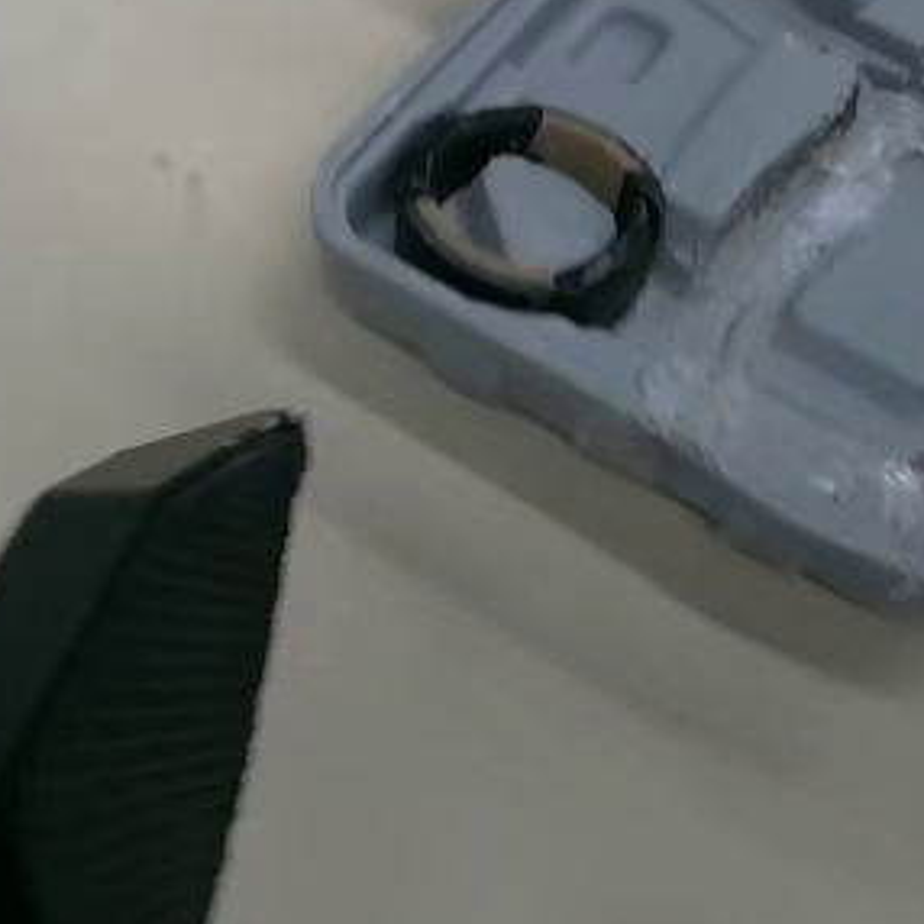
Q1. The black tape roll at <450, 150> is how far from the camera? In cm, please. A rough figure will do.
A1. 20 cm

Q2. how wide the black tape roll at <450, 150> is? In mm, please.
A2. 43 mm

